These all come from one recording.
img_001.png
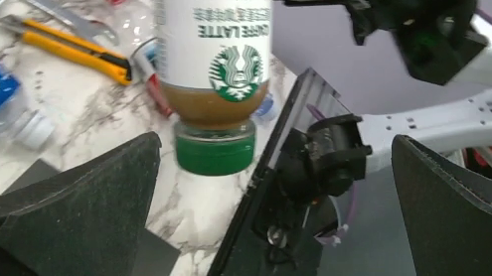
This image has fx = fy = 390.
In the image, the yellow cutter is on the left.
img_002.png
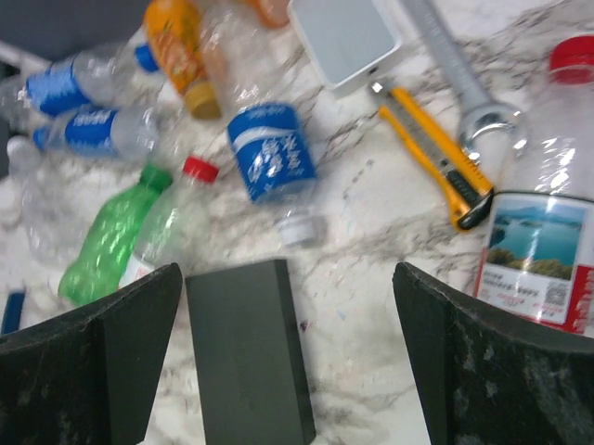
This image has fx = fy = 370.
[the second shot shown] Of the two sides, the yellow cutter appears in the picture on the right.
